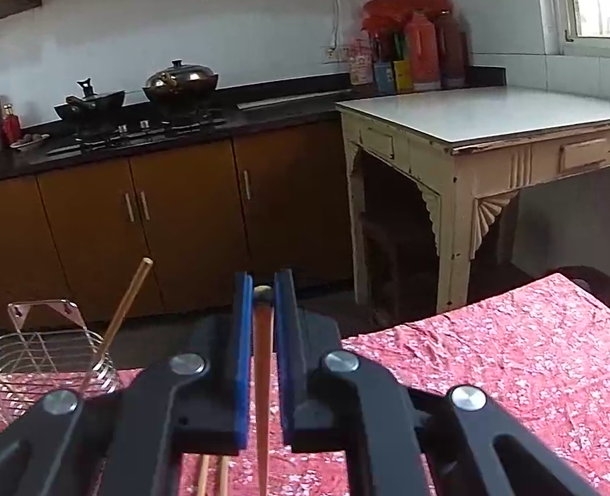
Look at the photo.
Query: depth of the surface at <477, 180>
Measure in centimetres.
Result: 72.8
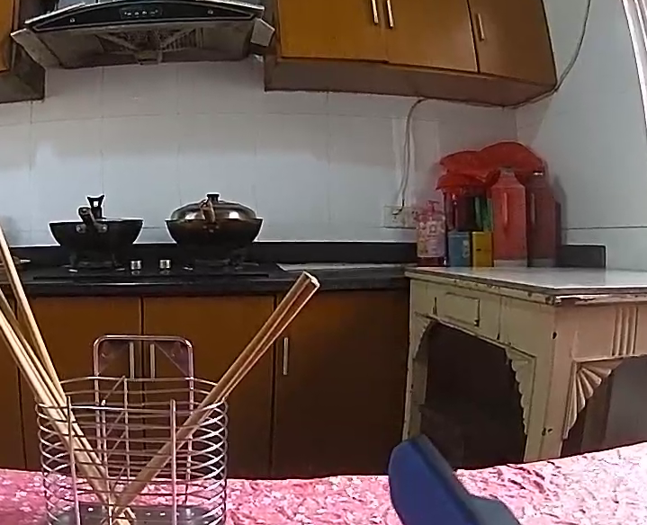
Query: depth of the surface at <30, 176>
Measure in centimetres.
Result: 190.0
